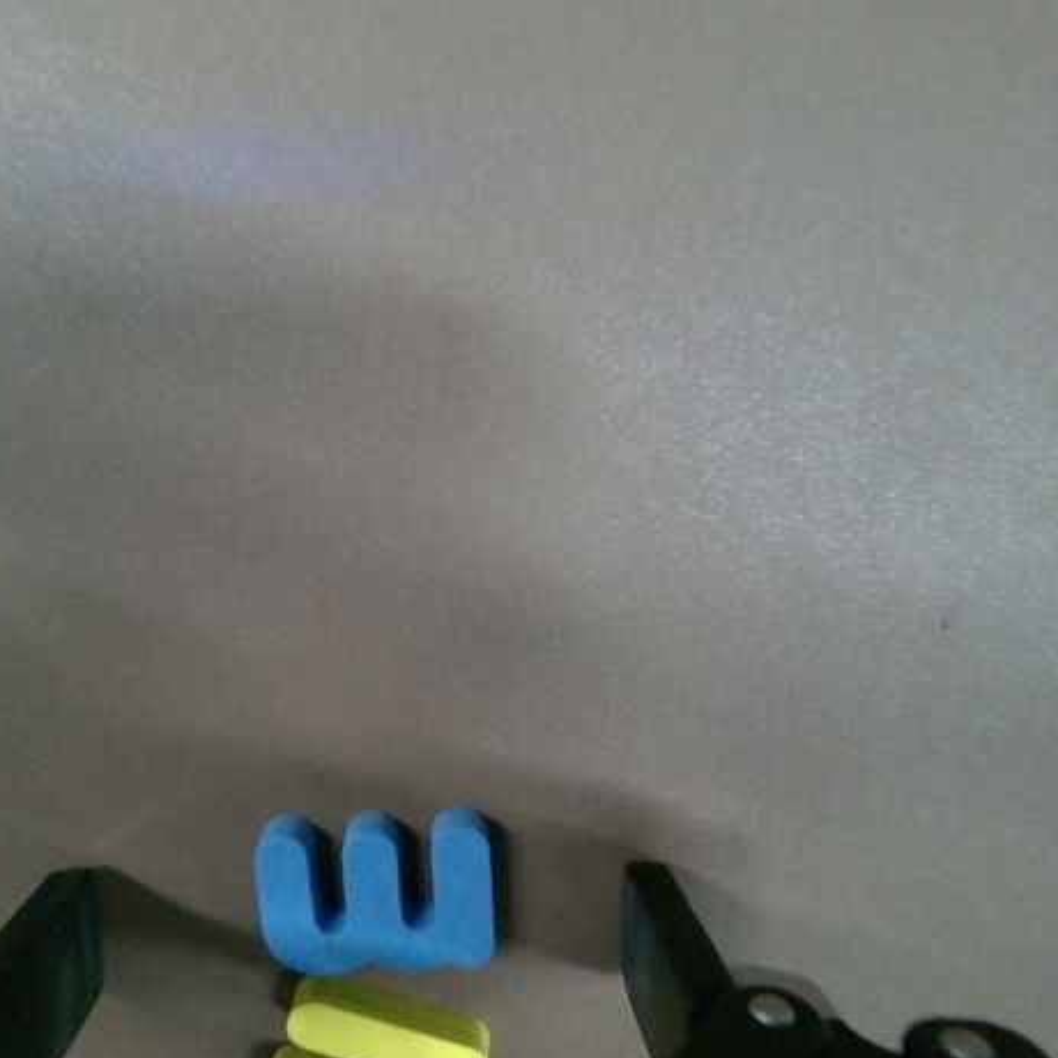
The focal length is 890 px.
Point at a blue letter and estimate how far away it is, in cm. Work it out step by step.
Location: (373, 888)
Edge pixels: (257, 898), (499, 887)
Apparent size = sqrt((499 - 257)^2 + (898 - 887)^2) = 242 px
Actual size ≈ 3.8 cm
Distance = focal length * actual size / apparent size = 890 * 3.8 / 242 = 14.0 cm
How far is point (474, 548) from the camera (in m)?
0.134
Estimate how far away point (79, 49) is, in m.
0.122
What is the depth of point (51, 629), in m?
0.138
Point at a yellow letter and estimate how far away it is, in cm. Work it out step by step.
Location: (378, 1052)
Edge pixels: (288, 1040), (488, 1040)
Apparent size = 488 - 288 = 200 px
Actual size ≈ 3.2 cm
Distance = focal length * actual size / apparent size = 890 * 3.2 / 200 = 14.2 cm
